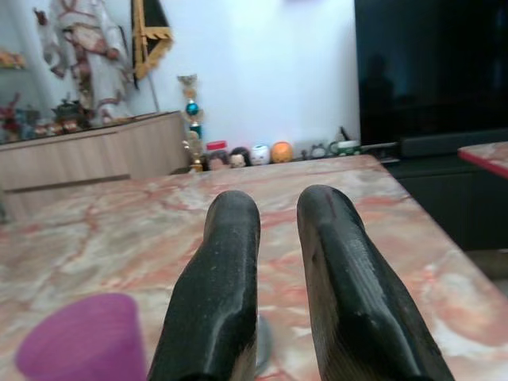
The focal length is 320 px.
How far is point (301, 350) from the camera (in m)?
0.273
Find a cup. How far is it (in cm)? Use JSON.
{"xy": [80, 341], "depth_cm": 21.7}
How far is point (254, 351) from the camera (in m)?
0.063
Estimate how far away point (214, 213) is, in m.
0.091
